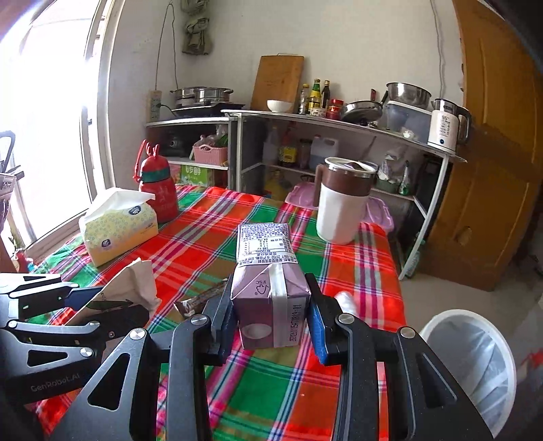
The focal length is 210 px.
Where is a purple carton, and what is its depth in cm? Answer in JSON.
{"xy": [270, 290], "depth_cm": 9.1}
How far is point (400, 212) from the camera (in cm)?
118.5
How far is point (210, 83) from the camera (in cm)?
128.0
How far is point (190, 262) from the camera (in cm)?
28.4
